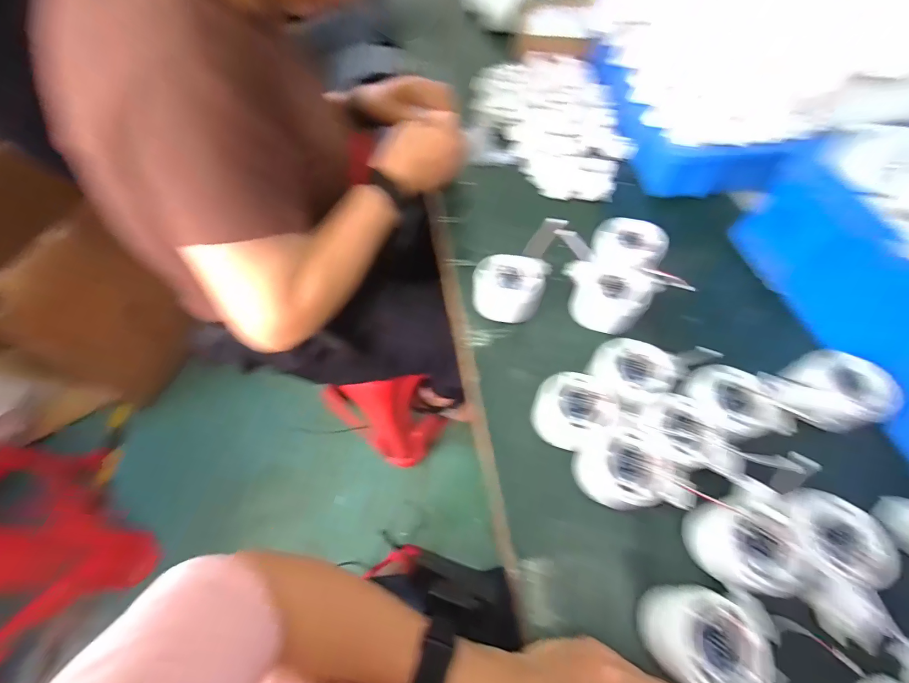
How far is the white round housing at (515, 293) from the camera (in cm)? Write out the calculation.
Opposite edges: (472, 288), (545, 288)
True span ~ 8.1 cm
Apparent span = 545 - 472 = 73 px
Focal length ~ 380 px
Depth = focal length * true span / apparent span = 380 * 8.1 / 73 = 42.2 cm
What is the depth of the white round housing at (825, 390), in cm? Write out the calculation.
Opposite edges: (778, 372), (897, 412)
True span ~ 11.7 cm
Apparent span = sqrt((897 - 778)**2 + (412 - 372)**2) = 126 px
Depth = focal length * true span / apparent span = 380 * 11.7 / 126 = 35.3 cm
